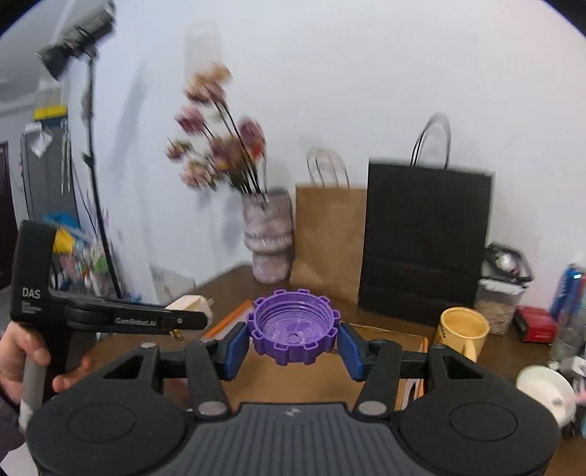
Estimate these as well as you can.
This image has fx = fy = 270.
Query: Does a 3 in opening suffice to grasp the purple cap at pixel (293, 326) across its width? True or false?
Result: true
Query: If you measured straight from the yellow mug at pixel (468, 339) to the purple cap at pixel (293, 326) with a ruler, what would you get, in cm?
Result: 36.5 cm
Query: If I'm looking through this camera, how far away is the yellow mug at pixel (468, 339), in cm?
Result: 36.4 cm
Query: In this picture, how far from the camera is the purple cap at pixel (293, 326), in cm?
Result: 15.0 cm
